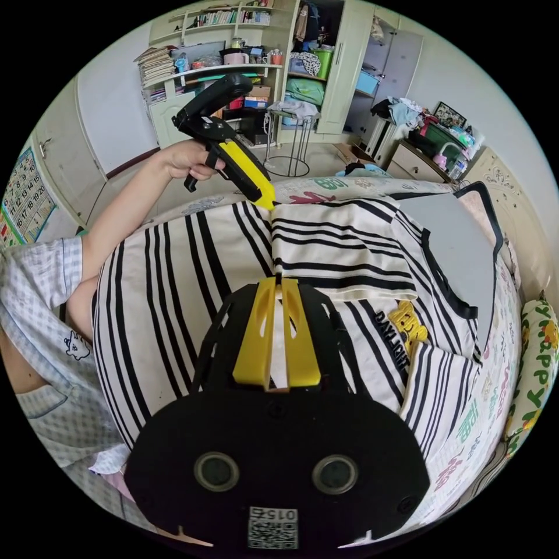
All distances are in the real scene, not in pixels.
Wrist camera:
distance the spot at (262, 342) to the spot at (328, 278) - 0.142 metres
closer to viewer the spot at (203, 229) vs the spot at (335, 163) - the spot at (203, 229)
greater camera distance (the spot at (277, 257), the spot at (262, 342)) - the spot at (277, 257)
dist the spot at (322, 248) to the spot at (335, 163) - 1.725 metres
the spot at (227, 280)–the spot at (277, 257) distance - 0.065 metres
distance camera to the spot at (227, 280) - 0.185 metres
